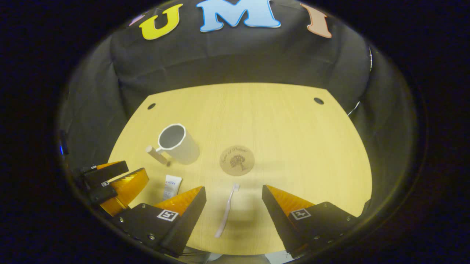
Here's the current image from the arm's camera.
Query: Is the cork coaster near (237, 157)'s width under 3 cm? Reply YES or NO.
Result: NO
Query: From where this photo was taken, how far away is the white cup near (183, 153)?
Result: 26.1 cm
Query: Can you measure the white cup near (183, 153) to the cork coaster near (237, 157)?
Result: 13.1 cm
